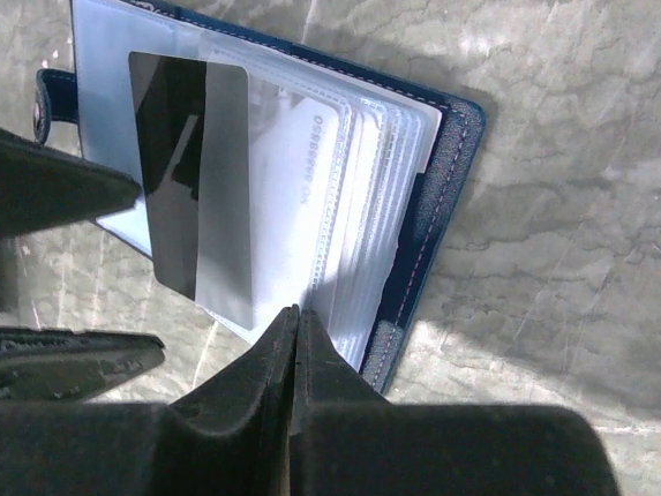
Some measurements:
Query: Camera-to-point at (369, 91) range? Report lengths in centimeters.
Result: 12.2 centimetres
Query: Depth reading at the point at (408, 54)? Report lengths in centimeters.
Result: 12.7 centimetres
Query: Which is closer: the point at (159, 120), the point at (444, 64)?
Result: the point at (444, 64)
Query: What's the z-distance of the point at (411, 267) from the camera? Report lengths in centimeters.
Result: 14.1 centimetres
